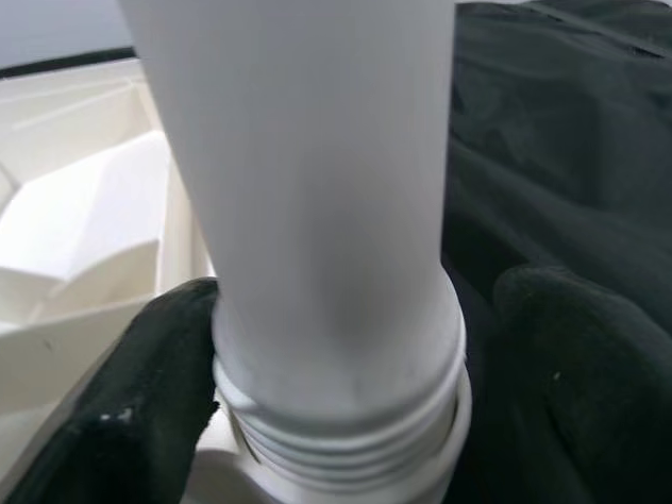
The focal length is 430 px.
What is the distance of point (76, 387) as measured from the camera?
0.202 feet

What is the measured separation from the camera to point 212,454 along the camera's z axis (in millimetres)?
85

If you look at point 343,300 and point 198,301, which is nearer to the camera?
point 343,300

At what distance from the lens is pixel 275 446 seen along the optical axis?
0.230ft

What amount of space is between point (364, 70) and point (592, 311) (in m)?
0.055

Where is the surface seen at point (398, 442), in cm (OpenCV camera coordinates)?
(0.9, 2.9, 6.5)

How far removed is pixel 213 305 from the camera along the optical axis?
0.077 meters

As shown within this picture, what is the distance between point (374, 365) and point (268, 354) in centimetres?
1.6

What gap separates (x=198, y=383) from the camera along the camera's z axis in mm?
72

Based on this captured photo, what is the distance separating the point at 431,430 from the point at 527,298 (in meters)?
0.033

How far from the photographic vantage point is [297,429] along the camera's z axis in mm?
65

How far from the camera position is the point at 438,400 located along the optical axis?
6.7cm

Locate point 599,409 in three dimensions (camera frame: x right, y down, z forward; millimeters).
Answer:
(38, 23, 62)

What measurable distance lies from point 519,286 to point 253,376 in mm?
55

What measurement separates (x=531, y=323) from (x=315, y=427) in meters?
0.045

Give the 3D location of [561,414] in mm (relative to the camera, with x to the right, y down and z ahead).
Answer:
(35, 25, 68)

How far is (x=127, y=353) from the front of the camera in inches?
2.55

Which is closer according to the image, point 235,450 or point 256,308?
point 256,308

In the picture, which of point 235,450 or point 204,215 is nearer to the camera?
point 204,215

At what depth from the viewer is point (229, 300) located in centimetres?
6.4
